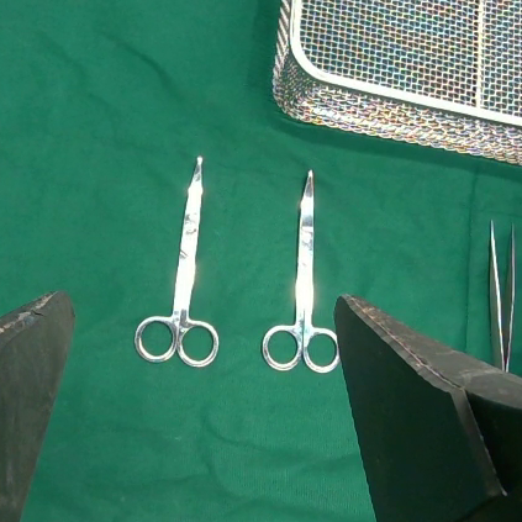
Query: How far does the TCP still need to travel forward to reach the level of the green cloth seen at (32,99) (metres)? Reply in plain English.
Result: 0.203 metres forward.
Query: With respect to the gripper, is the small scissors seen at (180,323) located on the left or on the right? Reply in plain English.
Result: Left, judging by the image.
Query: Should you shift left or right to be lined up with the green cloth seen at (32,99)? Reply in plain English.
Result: Left, as far as I can tell.
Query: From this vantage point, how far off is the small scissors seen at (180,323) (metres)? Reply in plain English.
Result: Maybe 0.312 metres.
